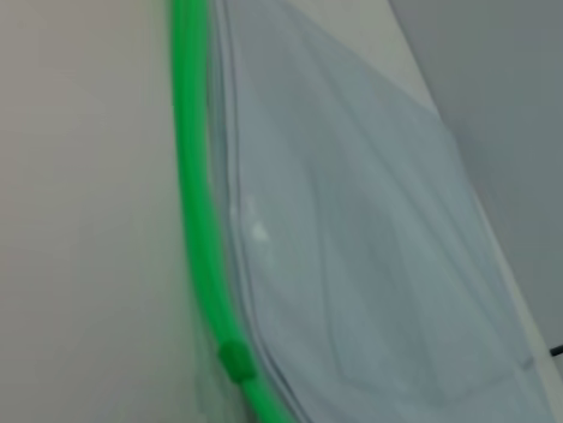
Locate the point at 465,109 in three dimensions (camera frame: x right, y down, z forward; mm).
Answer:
(120, -66, 477)

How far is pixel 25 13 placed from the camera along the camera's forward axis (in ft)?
0.785

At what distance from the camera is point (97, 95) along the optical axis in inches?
9.65

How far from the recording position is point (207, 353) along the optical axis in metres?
0.224

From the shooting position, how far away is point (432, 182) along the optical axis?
42.4 cm

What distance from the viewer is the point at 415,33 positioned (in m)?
0.504

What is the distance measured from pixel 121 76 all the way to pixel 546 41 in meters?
0.287

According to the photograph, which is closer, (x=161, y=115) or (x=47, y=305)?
(x=47, y=305)

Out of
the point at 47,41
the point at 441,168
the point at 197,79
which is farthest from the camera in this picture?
the point at 441,168

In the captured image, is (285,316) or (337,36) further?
(337,36)

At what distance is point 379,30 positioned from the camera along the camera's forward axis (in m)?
0.480

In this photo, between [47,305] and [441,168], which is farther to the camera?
[441,168]

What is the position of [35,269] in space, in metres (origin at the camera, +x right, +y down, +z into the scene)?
(-0.065, 0.016, 0.194)

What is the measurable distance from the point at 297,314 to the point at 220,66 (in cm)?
11.2

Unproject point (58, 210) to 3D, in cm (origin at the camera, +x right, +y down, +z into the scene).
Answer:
(-6.4, 0.0, 20.9)

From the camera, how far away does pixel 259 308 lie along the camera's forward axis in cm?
25.0

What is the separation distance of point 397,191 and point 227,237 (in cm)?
15.0

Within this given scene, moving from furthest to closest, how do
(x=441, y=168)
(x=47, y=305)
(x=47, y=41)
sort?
(x=441, y=168), (x=47, y=41), (x=47, y=305)

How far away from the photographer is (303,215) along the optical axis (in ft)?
0.986

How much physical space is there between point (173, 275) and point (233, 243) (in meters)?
0.034

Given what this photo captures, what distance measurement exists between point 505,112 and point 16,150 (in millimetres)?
331

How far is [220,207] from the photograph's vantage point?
0.864 ft

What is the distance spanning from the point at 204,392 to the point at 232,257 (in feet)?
0.177
